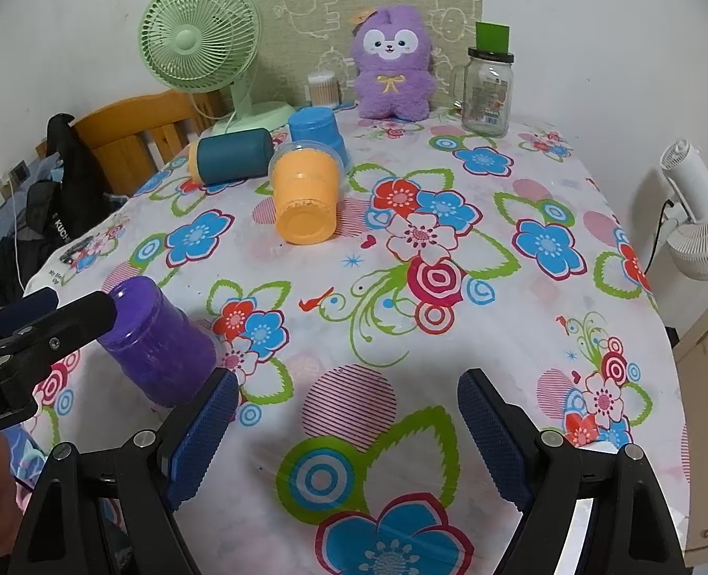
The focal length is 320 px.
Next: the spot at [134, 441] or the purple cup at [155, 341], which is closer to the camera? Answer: the spot at [134, 441]
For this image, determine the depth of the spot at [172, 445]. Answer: 0.067 meters
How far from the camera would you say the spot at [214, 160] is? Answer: 0.362 meters
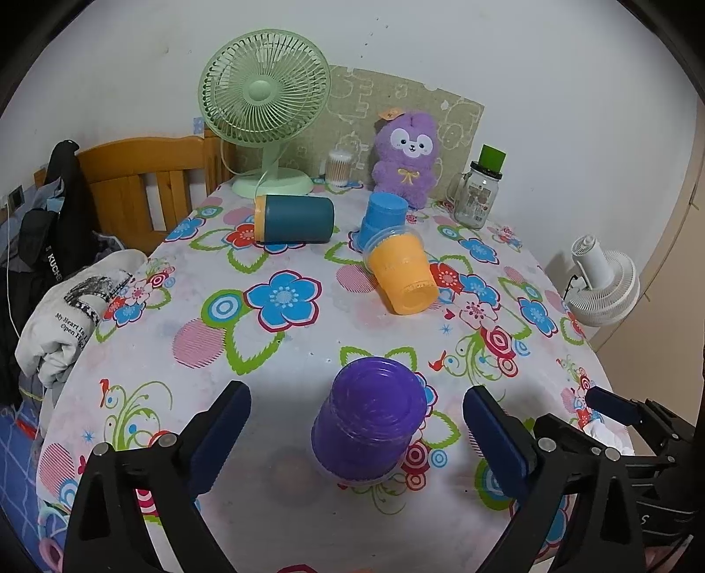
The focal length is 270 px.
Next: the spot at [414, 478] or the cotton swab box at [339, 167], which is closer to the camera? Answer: the spot at [414, 478]
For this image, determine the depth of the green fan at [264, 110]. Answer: 0.315 meters
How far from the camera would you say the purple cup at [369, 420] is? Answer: 0.124 meters
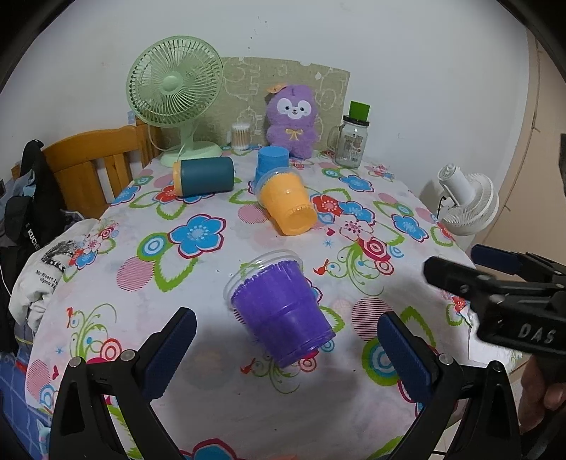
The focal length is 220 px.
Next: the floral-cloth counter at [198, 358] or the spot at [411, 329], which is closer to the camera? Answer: the floral-cloth counter at [198, 358]
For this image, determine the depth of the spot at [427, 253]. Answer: 0.308 meters
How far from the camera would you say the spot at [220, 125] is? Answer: 0.587 meters
